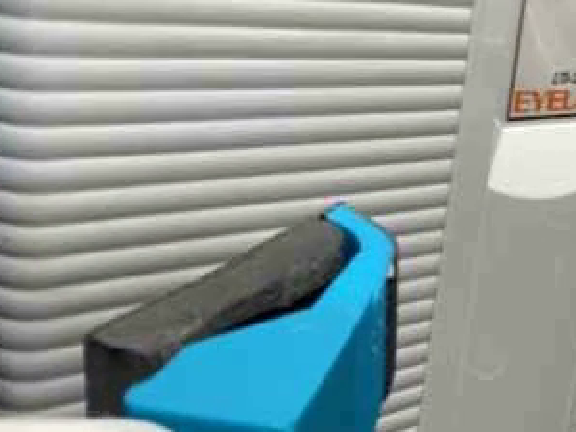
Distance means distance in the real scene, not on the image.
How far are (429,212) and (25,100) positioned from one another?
4.56 inches

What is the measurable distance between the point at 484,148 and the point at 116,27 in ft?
0.382

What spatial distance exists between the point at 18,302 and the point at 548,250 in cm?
16.6

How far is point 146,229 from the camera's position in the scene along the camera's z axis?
7.99 inches

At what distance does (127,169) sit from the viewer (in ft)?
0.642

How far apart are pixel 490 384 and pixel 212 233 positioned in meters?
0.124

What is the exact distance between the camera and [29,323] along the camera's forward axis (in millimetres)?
199

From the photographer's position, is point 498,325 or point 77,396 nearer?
point 77,396

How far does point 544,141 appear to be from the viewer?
0.264m

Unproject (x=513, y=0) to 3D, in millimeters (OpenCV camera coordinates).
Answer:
(65, -62, 240)

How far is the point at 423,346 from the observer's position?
263 mm

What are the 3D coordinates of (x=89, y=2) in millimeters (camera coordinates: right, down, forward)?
(-40, -44, 179)

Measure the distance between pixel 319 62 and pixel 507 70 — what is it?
6.8 cm

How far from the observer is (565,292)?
0.959 ft

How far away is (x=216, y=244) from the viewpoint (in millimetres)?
213

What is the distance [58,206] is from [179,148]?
0.029 m

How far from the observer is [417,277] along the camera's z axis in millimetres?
252

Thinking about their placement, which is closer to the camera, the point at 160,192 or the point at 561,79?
the point at 160,192

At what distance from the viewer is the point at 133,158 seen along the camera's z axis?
19.6cm

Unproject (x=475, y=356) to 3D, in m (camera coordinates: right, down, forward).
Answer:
(0.060, 0.045, 0.277)
